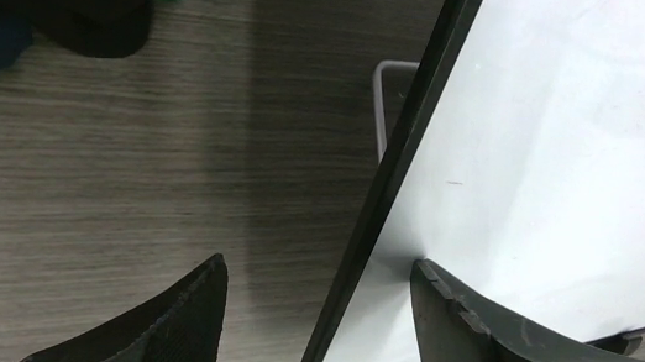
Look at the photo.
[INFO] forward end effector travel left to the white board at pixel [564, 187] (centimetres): 2
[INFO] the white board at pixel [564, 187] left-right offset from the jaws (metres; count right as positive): 0.08
